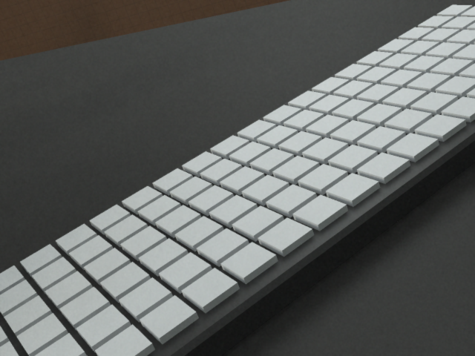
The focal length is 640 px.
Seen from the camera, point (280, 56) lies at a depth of 19.8 inches.
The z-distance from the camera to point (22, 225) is 14.9 inches.
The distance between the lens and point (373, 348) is 8.3 inches.
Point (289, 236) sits 9.9 inches from the camera.
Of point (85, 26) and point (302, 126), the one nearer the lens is point (302, 126).
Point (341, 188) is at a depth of 10.7 inches.
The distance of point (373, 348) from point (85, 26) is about 120.8 inches.
